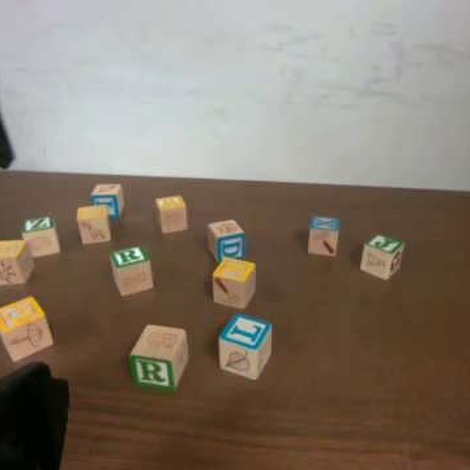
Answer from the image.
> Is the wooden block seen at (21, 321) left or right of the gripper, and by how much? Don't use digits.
eighteen centimetres left
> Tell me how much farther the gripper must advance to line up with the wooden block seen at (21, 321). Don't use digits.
eighteen centimetres
